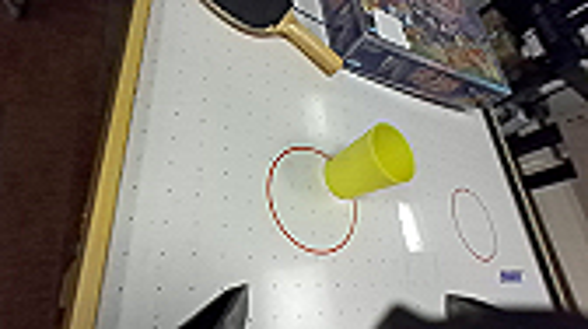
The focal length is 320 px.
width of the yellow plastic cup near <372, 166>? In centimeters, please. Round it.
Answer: 5 cm
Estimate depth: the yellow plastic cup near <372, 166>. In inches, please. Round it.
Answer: 12 in
